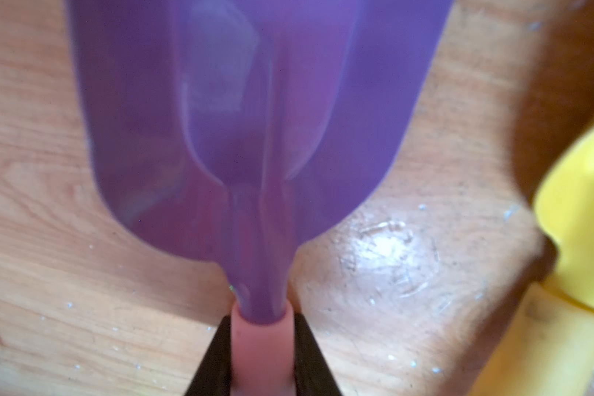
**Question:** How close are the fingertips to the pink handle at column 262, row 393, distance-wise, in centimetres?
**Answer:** 2.3 cm.

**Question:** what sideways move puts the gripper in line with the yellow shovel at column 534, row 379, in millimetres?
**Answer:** Right: 85 mm.

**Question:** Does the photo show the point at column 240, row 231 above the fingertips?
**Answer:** Yes.

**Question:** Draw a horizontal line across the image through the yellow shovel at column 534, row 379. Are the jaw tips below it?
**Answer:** No.

